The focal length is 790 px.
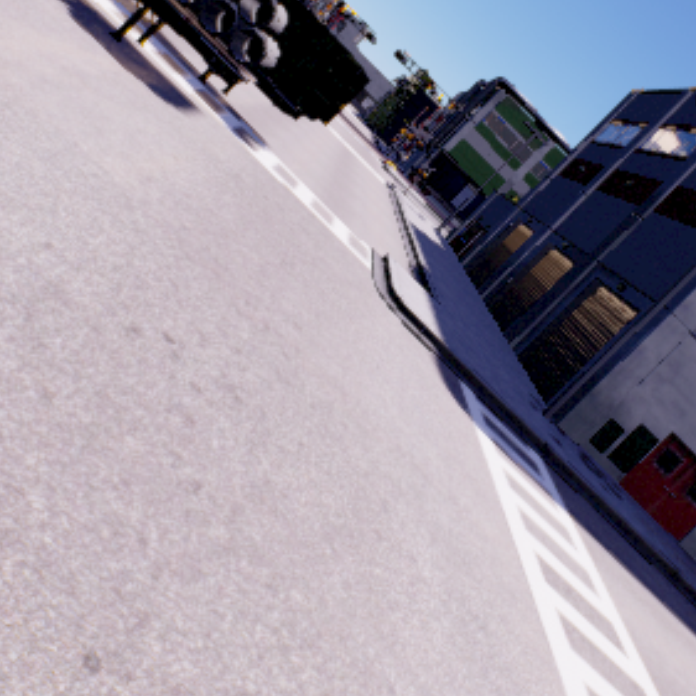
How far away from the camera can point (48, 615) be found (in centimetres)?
460

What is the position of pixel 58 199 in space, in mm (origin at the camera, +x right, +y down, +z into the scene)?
(-2941, -1609, 8527)

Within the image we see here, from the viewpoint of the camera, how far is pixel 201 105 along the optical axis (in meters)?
19.6

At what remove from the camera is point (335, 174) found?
32.3 meters

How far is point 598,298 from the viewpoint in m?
29.6

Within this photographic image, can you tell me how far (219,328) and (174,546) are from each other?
388cm

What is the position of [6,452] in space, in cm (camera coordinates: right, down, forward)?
(-197, 54, 522)

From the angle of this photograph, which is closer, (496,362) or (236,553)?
(236,553)

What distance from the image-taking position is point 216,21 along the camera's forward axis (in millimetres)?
18471

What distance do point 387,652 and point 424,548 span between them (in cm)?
236

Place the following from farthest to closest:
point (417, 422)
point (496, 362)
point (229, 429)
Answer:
1. point (496, 362)
2. point (417, 422)
3. point (229, 429)

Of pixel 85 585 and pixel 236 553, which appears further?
pixel 236 553

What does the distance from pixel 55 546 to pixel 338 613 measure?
260cm

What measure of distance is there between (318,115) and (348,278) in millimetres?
6258

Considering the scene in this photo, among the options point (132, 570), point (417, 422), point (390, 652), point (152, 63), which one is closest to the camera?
point (132, 570)

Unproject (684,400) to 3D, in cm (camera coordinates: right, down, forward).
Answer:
(1061, 155, 2438)

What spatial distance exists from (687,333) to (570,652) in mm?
15625

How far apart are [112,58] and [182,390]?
34.9 ft

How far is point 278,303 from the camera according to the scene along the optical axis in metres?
11.9

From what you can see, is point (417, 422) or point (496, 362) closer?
point (417, 422)

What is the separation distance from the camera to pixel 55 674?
438 cm

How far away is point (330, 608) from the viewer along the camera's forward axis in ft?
22.3

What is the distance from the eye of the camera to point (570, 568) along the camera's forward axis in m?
13.7
